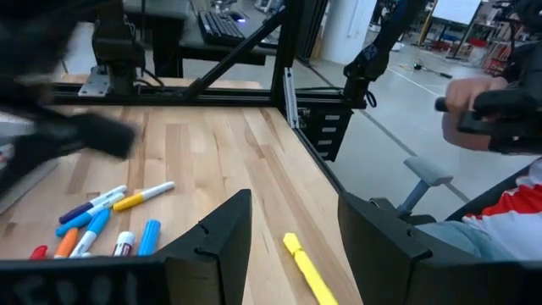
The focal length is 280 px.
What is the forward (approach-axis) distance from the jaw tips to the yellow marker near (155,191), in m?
0.274m
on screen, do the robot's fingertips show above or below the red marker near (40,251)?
Above
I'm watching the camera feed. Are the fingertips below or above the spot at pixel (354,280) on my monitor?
Above
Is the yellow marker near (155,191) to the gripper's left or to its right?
Left
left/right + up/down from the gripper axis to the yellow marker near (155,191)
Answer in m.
Left by 0.191m; down by 0.138m
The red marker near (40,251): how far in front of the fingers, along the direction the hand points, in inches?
6.0in
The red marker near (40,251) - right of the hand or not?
No
